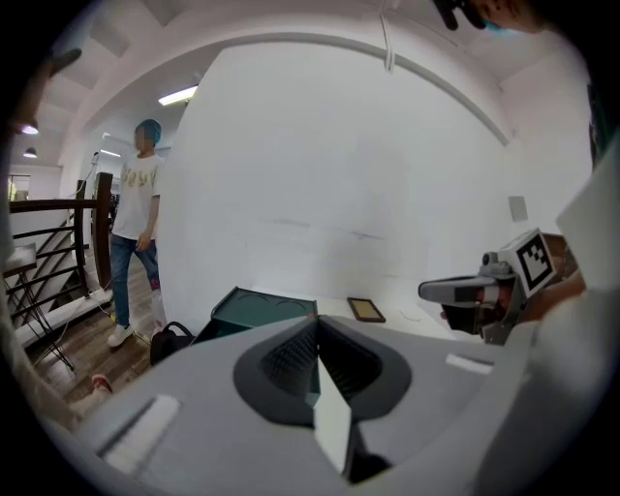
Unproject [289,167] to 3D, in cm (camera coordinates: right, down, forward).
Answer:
(-8.7, -30.3, 50.9)

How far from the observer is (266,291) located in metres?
0.55

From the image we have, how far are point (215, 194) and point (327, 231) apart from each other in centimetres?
48.1

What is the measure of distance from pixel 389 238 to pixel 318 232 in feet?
0.99

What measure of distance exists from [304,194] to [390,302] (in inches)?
24.30

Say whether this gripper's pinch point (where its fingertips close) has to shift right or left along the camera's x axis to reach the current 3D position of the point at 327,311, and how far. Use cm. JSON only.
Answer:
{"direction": "right", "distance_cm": 4.8}

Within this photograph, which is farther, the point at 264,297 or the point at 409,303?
the point at 409,303

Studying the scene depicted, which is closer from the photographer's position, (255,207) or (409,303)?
(255,207)

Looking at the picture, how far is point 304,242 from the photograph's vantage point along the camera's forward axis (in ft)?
1.83

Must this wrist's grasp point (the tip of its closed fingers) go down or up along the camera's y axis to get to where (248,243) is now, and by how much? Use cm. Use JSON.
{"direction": "up", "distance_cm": 6.7}

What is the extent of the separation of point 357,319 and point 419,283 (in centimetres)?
40.2

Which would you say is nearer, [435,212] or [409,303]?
[435,212]

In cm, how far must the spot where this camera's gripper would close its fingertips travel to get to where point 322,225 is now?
46.1

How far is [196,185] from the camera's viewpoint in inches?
19.72

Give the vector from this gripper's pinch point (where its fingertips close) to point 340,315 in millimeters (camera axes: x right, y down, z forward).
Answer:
(91, 187, 370)

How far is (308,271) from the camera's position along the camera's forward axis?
577mm

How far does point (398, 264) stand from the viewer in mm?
587

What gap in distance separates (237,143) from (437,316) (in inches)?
52.67

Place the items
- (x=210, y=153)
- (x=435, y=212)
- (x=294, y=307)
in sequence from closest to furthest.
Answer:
(x=294, y=307) < (x=210, y=153) < (x=435, y=212)

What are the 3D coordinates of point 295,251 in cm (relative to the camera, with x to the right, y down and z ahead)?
(-6.3, 1.7, 56.2)

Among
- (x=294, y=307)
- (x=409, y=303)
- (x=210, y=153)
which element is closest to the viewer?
(x=294, y=307)

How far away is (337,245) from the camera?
1.850 ft

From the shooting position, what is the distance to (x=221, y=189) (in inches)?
20.09

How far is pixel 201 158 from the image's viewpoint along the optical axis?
482 mm

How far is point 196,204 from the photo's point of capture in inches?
20.25

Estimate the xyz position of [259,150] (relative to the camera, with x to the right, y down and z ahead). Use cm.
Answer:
(-20.7, -37.8, 49.2)

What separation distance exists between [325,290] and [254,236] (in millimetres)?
358
